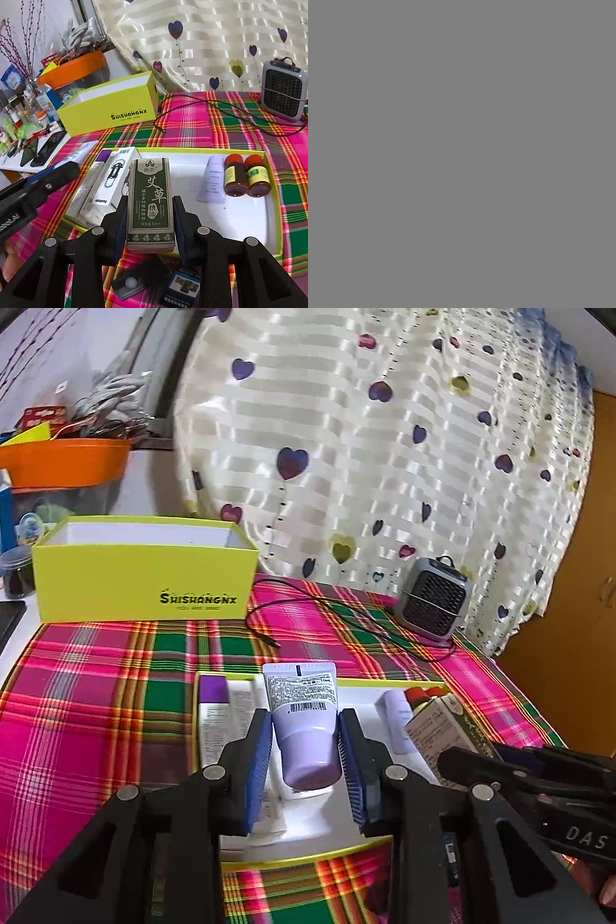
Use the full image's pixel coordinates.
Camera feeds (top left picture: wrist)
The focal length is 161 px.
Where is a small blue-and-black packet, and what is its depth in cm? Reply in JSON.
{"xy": [182, 289], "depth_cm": 11.9}
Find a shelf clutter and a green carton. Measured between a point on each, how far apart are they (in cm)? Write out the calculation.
Shelf clutter: at (21, 115), depth ≈ 63.1 cm
Green carton: at (151, 201), depth ≈ 10.7 cm
Gap across the image ≈ 75.7 cm
Depth gap = 63.1 - 10.7 = 52.4 cm
Total distance = √(gap across the image² + depth gap²) = √(75.7² + 52.4²) = 92.1 cm
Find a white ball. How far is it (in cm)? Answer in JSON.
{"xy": [127, 283], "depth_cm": 13.2}
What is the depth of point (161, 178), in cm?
11.7
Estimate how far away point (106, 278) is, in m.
0.155
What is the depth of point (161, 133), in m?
0.345
